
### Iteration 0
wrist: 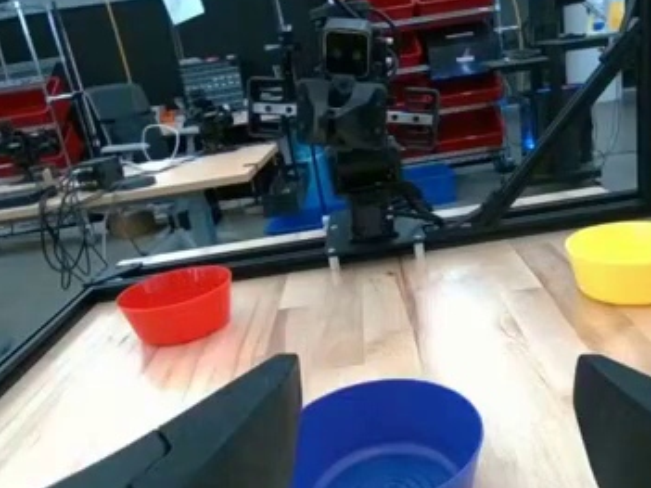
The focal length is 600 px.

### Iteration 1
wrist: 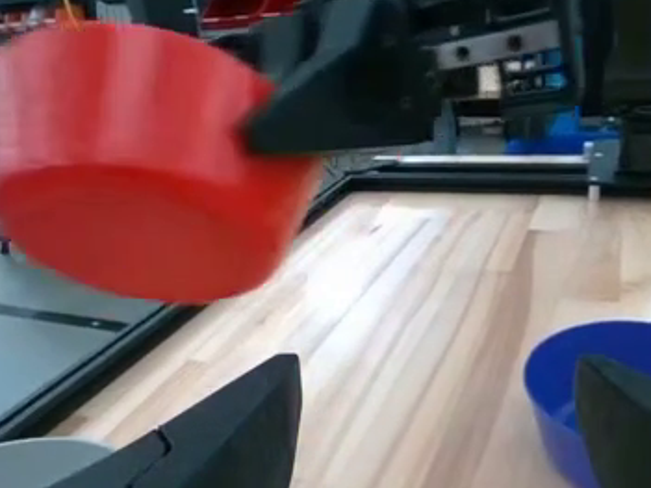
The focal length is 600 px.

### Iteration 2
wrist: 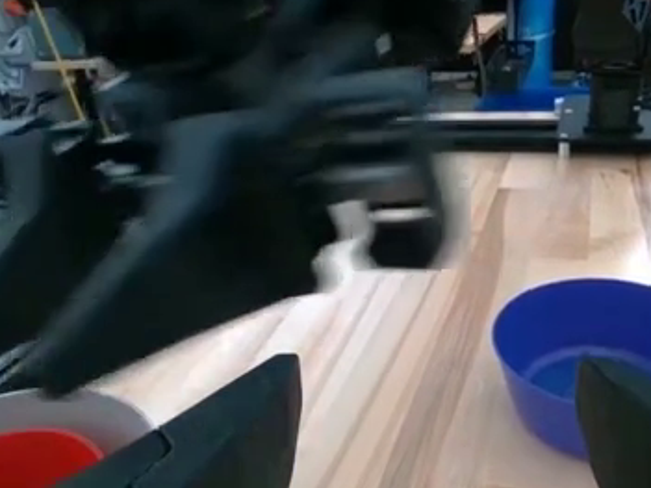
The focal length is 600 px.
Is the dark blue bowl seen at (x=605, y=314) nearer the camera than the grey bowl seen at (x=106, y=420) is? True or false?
false

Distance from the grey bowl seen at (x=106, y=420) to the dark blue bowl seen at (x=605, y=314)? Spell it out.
eleven inches

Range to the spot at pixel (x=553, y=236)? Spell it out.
twenty inches

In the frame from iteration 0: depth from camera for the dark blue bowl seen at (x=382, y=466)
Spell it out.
fourteen inches

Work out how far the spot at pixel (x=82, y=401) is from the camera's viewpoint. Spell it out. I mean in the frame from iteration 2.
eleven inches

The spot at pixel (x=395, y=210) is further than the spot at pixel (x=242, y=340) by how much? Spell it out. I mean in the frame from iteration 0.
eight inches

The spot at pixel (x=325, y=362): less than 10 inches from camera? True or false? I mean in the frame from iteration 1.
false

